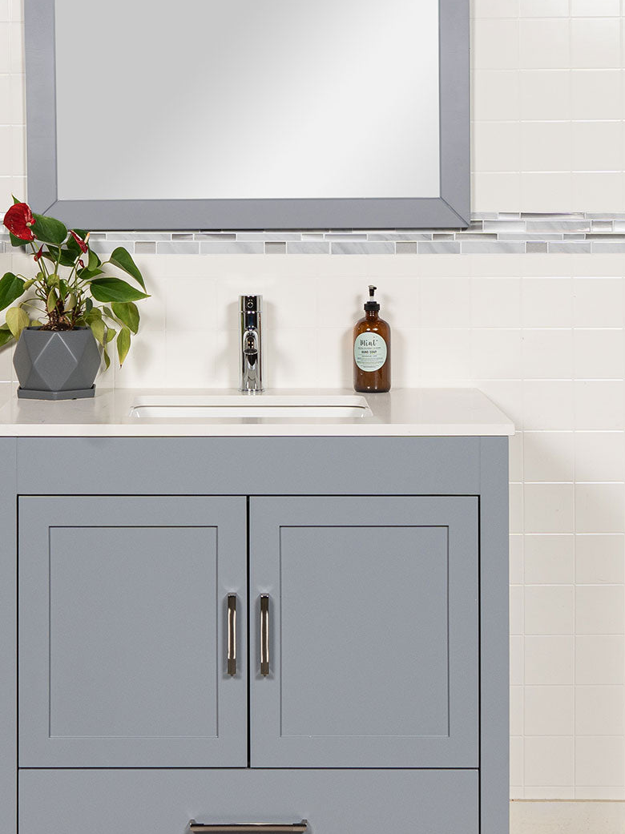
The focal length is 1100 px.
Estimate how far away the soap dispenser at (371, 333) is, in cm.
227.1
